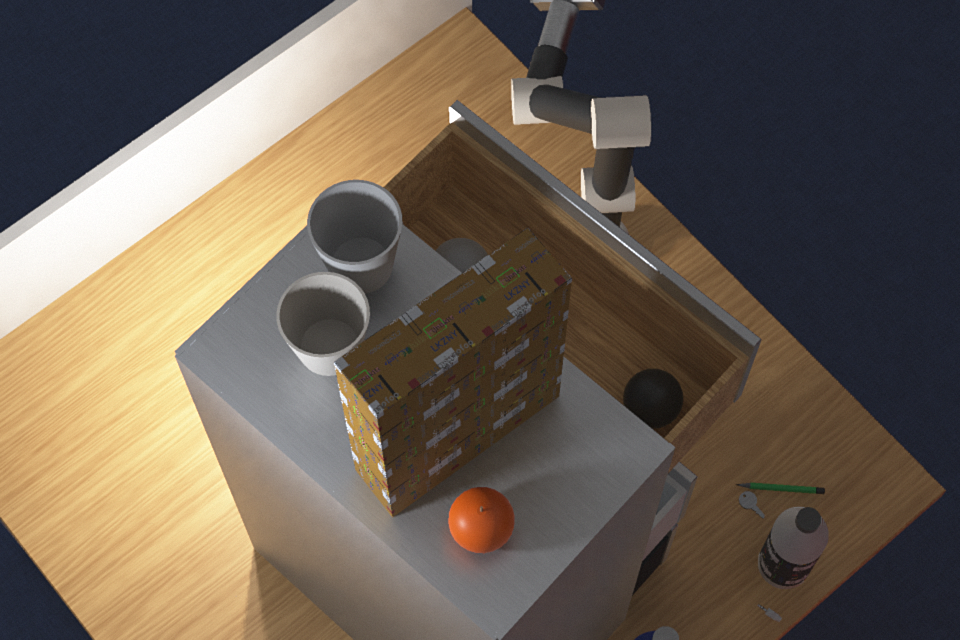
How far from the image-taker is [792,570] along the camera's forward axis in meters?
2.30

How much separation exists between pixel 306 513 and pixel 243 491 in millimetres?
222

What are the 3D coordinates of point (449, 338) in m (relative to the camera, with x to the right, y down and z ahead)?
(-0.025, 0.015, 1.489)

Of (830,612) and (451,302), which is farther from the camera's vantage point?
(830,612)

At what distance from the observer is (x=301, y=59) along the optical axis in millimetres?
2517

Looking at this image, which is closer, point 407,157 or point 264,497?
point 264,497

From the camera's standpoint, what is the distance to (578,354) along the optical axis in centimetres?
196.0

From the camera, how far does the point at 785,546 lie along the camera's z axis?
2.25 m

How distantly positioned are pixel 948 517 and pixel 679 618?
0.97 metres

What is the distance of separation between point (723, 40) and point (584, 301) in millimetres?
1691

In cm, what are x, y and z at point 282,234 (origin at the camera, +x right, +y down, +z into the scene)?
(-28.3, -12.3, 258.7)

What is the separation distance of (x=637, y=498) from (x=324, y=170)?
1022mm

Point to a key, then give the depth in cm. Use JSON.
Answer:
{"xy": [750, 502], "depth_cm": 242.2}

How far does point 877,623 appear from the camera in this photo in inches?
121.41

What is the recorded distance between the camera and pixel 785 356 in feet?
8.24

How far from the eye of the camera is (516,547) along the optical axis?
5.593 feet

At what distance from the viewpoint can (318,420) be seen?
5.761 feet
